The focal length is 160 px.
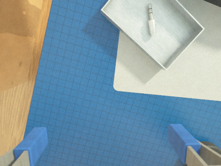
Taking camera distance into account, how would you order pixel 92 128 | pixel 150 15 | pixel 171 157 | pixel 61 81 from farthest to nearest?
pixel 171 157 → pixel 92 128 → pixel 61 81 → pixel 150 15

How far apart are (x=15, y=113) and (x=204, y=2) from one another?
48.56 inches

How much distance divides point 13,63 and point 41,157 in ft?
2.177

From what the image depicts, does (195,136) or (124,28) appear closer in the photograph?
(124,28)

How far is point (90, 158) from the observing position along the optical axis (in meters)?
0.376

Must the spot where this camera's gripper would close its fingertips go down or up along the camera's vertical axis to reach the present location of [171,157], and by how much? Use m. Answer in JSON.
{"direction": "down", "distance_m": 0.145}

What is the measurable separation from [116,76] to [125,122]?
0.350 feet

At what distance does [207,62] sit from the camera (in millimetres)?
344

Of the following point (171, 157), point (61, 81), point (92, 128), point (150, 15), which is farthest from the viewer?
point (171, 157)

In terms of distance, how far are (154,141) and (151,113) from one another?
69 mm

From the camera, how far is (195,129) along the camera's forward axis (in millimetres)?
374

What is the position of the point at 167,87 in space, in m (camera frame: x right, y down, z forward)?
(0.123, 0.009, 0.350)

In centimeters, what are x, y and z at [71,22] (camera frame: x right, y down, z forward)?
(-7.6, -11.8, 31.6)

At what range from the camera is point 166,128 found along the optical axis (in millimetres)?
370

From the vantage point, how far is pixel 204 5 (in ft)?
1.052

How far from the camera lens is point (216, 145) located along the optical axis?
384 mm

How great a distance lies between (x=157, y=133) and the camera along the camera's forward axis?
1.218 ft

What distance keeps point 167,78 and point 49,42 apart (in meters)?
0.252

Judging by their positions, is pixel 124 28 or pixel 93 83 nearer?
pixel 124 28

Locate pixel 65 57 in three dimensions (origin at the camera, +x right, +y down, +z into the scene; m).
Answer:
(-0.091, -0.052, 0.329)

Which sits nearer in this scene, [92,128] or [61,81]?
[61,81]

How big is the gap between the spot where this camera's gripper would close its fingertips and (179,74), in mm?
294

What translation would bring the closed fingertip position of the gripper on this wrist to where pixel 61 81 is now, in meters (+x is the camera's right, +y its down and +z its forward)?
(-0.100, -0.032, 0.242)

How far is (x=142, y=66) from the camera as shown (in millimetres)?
339

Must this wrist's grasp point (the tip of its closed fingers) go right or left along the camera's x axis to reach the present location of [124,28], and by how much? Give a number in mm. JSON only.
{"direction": "right", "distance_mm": 28}

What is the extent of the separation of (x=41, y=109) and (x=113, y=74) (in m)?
0.171

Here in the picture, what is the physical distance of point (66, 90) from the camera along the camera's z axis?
0.342m
